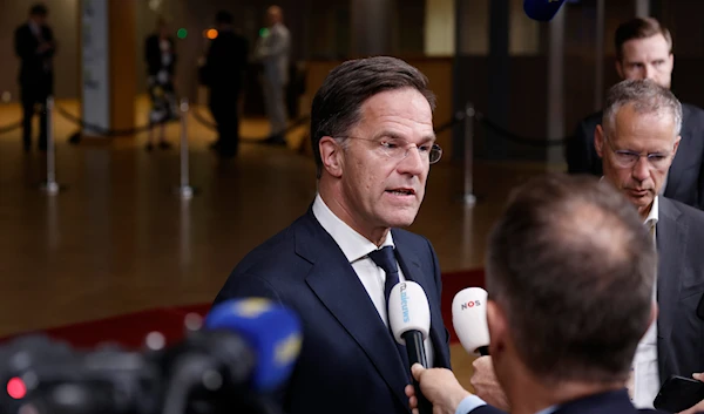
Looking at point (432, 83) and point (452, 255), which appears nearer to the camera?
point (452, 255)

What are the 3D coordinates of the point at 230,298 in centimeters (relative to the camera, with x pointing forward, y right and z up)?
(238, -27, -20)

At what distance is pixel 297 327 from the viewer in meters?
1.09

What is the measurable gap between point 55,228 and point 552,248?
800cm

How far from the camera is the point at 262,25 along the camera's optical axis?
2606 centimetres

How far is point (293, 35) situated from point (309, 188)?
47.9 feet

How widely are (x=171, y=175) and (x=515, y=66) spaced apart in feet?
15.1

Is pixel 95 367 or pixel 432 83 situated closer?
pixel 95 367

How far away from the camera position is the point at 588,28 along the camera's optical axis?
1303 centimetres

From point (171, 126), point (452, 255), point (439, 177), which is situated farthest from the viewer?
point (171, 126)

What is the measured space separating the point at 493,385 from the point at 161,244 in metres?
6.42

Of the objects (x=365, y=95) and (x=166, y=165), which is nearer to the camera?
(x=365, y=95)

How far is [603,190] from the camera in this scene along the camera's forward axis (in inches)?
61.0

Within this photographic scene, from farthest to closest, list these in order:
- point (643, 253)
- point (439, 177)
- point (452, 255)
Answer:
point (439, 177)
point (452, 255)
point (643, 253)

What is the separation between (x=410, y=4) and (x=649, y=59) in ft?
46.4

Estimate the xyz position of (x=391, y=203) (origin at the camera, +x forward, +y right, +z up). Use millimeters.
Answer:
(2604, 94, 8)

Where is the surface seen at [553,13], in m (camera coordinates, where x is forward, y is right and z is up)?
(2.96, 0.55, 0.53)

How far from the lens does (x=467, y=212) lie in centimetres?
992

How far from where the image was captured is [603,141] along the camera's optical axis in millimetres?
3203

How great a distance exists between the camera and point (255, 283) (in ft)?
7.83

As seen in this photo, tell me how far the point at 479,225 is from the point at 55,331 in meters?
4.41

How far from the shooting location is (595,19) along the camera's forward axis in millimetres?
12977

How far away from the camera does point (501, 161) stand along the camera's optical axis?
14.0m
